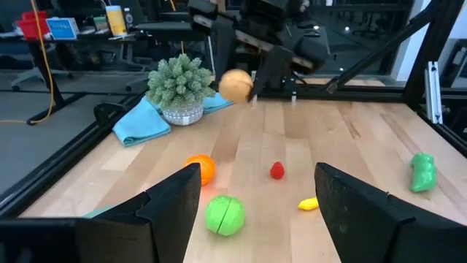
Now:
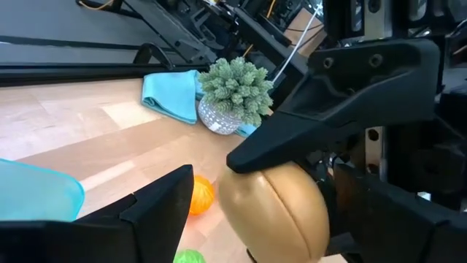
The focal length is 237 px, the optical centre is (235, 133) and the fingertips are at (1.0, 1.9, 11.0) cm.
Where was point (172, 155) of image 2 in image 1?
[170, 158]
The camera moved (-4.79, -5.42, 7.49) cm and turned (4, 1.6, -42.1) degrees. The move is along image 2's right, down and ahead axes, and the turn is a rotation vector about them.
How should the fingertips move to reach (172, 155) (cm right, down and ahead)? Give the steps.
Same point in image 1: (170, 158)
Lens distortion: small
Corrected for the turn = (170, 158) rotated by (-4, -1.6, 42.1) degrees = (157, 121)
Parallax in y = 121 - 155 = -34 px
Pixels from centre = 121 - 133 = -12 px
Depth = (focal length * move down - pixels from centre * move ahead) / parallax = (237 * (-5.42) - (-12) * 7.49) / (-34) = (-1284.54 - (-89.88)) / (-34) = -1194.66 / (-34) = 35.1 cm
Right of the camera = (x - centre x) * depth / focal length = (172 - 235) * 35.1 / 237 = -9.3 cm
Down from the camera = (y - centre y) * depth / focal length = (155 - 133) * 35.1 / 237 = 3.3 cm
Offset = (right, down, depth) - fingertips = (-9.3, 3.3, 35.1) - (1.0, 1.9, 11.0) = (-10.3, 1.4, 24.1) cm
Between the fingers? no
